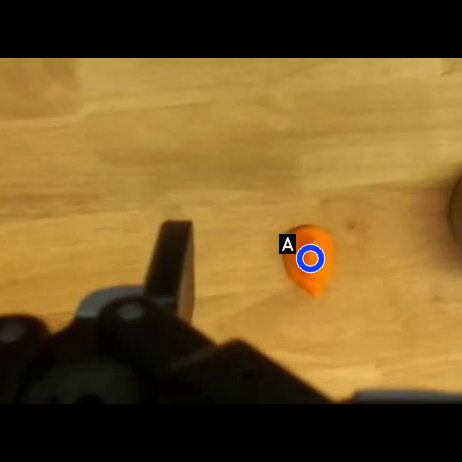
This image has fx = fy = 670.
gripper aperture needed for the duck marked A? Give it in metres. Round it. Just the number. 0.04
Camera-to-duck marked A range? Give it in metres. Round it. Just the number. 0.50
